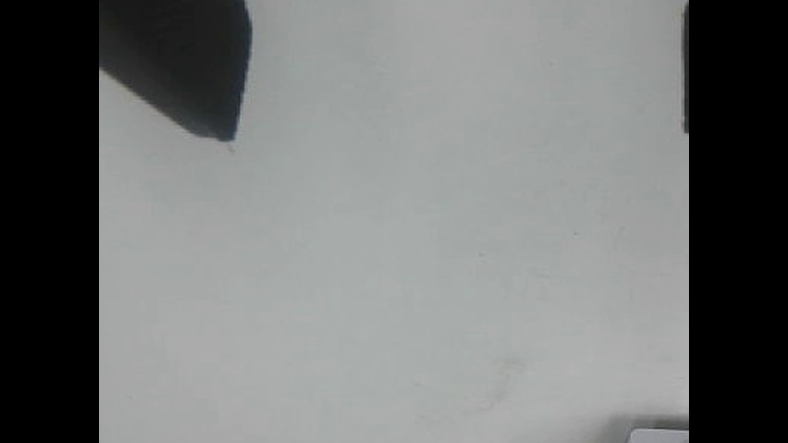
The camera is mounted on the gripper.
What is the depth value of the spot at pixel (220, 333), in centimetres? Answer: approximately 49.4cm
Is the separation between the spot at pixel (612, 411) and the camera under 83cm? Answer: yep
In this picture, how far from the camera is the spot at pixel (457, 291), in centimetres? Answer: approximately 45.7cm
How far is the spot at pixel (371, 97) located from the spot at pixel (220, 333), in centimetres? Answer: approximately 19.6cm
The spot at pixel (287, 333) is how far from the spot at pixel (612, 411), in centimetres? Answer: approximately 22.7cm
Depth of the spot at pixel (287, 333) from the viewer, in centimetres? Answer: approximately 48.9cm
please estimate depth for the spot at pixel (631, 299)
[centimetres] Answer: approximately 44.9cm
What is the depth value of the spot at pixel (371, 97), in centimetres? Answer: approximately 38.7cm
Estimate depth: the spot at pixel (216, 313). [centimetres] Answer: approximately 48.4cm
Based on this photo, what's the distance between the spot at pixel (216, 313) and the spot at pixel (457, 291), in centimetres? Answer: approximately 15.0cm
